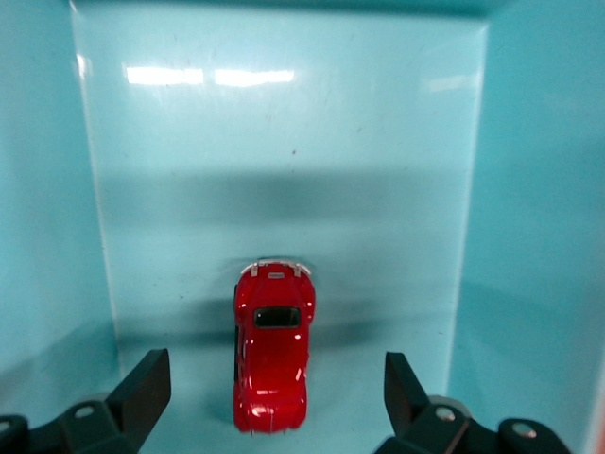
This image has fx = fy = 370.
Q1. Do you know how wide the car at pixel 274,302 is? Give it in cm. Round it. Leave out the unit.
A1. 4

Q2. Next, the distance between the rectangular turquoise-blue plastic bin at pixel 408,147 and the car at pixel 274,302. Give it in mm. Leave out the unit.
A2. 117

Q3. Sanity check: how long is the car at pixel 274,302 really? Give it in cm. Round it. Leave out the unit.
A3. 10

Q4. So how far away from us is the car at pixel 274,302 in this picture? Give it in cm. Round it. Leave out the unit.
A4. 19

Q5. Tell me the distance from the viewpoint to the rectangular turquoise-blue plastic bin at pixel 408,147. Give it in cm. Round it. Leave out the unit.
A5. 21

